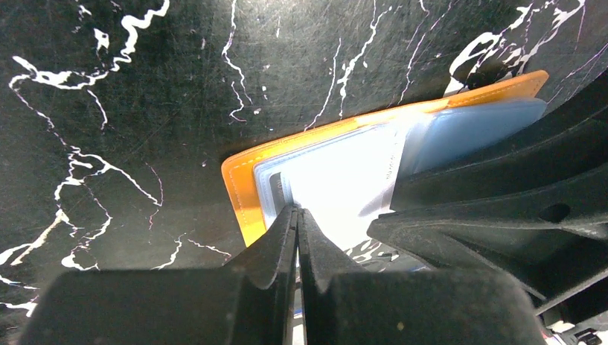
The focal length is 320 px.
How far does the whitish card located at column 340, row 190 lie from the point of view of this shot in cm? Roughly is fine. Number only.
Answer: 15
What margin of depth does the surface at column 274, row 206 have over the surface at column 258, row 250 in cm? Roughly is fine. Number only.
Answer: 5
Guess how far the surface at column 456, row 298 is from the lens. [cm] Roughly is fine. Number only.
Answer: 3
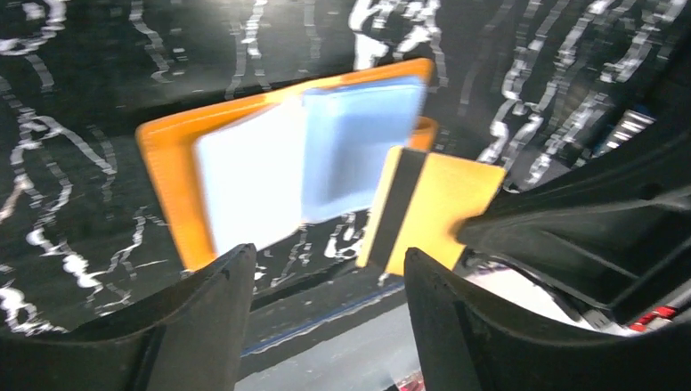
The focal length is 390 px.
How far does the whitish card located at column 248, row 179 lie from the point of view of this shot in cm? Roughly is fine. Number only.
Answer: 19
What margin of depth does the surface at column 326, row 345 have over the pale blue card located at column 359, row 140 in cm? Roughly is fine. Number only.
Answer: 23
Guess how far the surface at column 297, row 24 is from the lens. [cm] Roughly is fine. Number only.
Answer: 17
